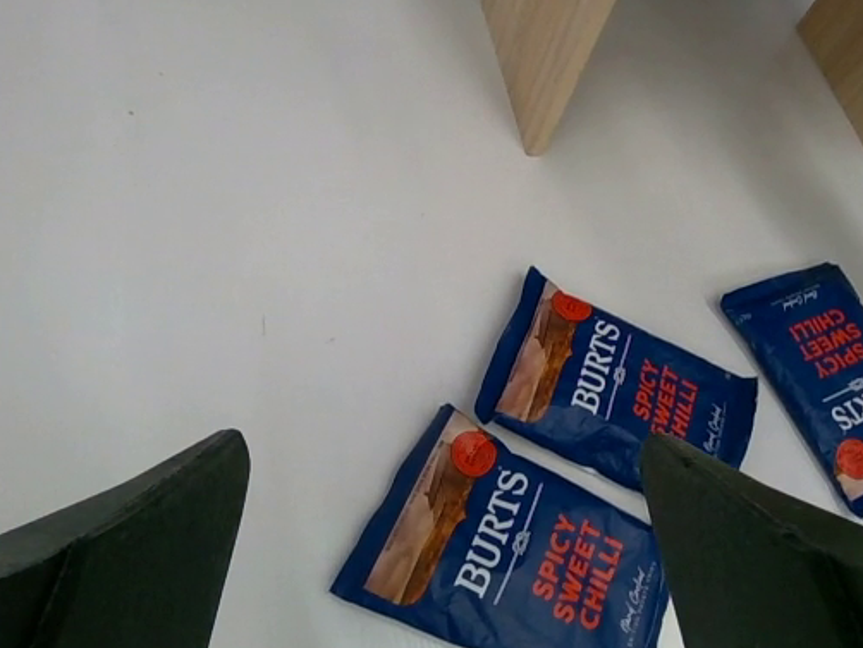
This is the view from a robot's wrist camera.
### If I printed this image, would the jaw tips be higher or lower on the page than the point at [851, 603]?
higher

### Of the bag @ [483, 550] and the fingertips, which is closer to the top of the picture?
the fingertips

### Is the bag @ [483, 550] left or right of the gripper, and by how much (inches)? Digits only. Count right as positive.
0.6

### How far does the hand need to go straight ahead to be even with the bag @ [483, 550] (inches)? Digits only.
3.5

